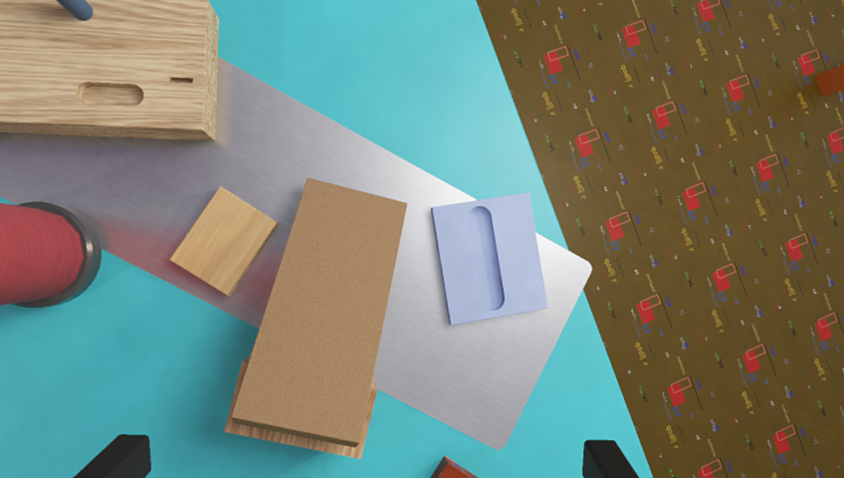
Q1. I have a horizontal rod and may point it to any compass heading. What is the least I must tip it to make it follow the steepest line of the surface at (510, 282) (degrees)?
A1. 0

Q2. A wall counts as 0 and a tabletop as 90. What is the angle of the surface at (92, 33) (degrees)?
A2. 90

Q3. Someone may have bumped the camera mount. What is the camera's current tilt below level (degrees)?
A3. 82

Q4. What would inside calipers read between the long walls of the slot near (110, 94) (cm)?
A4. 2

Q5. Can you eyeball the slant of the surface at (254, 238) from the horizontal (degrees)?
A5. 0

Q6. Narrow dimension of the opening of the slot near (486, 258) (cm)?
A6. 2

